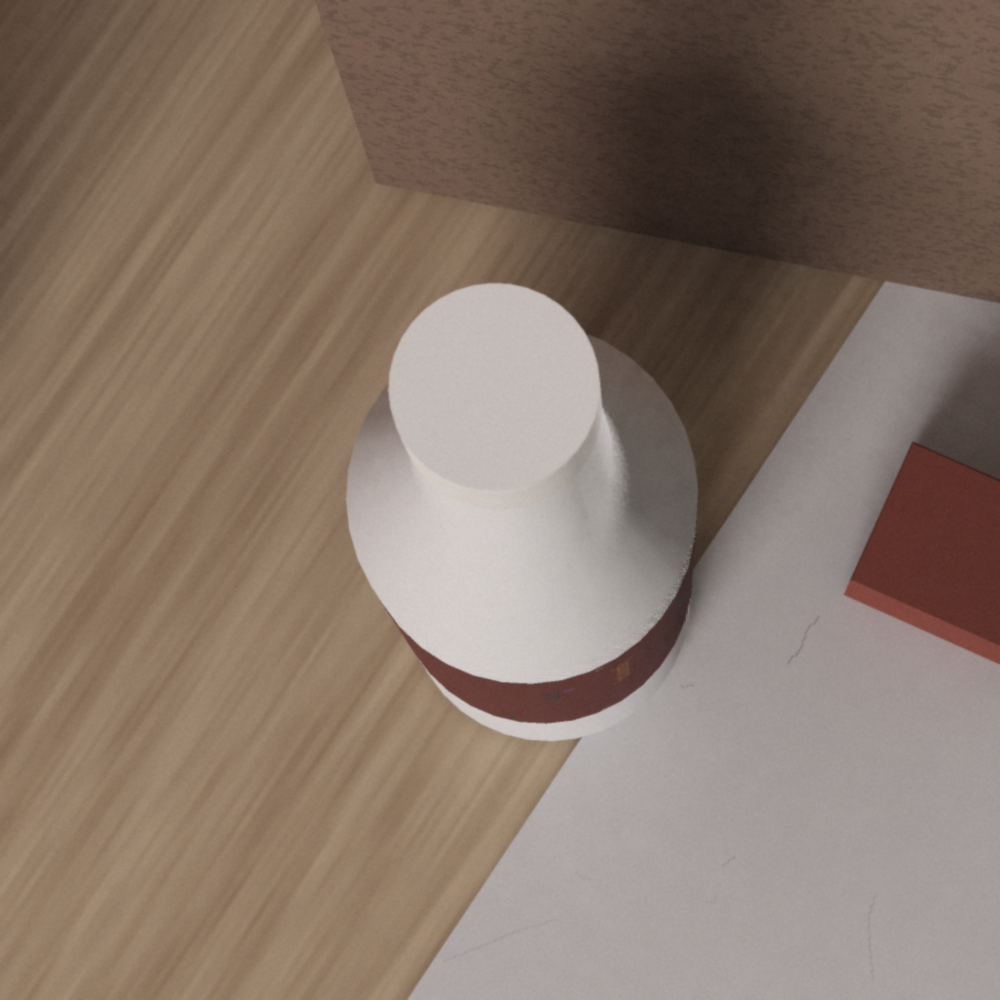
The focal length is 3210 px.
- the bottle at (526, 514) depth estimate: 48 centimeters
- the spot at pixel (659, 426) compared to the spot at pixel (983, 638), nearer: the spot at pixel (659, 426)
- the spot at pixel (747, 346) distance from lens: 69 centimeters
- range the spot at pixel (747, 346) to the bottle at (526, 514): 22 centimeters
